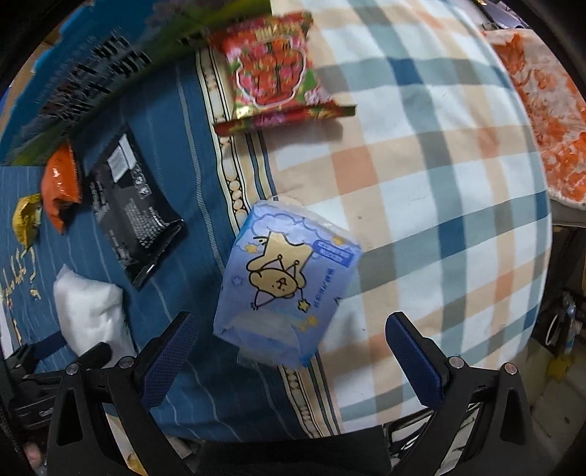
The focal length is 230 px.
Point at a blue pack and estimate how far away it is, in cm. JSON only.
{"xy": [292, 263], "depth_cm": 15.0}
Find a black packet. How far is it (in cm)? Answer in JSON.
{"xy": [135, 215], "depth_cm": 16.6}
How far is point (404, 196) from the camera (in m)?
0.162
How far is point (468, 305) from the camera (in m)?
0.169
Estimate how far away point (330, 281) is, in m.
0.151
